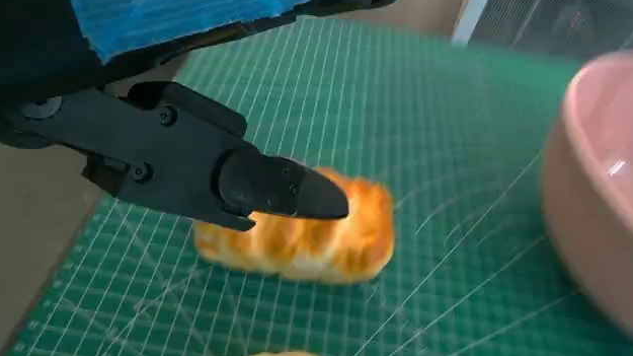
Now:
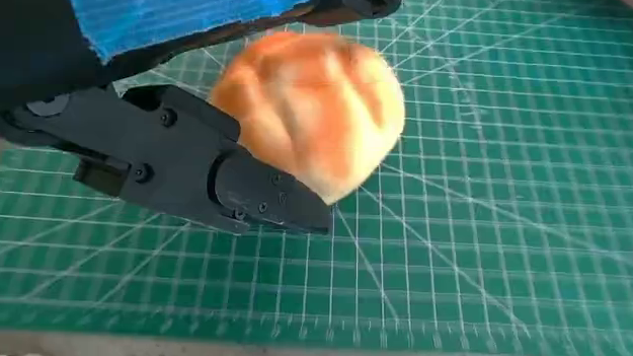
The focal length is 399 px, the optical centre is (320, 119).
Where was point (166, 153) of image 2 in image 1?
on the gripper
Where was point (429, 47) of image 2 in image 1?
[417, 338]
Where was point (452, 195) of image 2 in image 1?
out of view
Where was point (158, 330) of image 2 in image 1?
out of view
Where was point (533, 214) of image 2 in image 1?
out of view
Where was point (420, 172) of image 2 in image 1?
out of view
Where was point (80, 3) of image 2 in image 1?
on the gripper
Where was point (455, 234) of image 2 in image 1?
out of view
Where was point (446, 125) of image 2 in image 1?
out of view
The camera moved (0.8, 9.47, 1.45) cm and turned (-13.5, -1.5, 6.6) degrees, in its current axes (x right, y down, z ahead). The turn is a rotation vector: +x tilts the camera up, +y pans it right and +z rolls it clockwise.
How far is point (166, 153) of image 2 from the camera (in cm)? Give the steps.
Match in image 1: it moves with the camera, so can't triangulate
Estimated depth ~ 7.9 cm
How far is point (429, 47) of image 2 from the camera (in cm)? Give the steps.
Match in image 1: (417, 338)
Lens distortion: small
Without the rotation = (417, 338) rotated by (13.5, 1.5, -6.6) degrees = (436, 217)
Parallax in y = 217 - 47 = 170 px
Pixels from centre = 217 - 119 = 98 px
Depth = (focal length * move down - pixels from centre * move ahead) / parallax = (399 * 9.47 - 98 * 1.45) / 170 = (3778.53 - 142.1) / 170 = 3636.43 / 170 = 21.4 cm
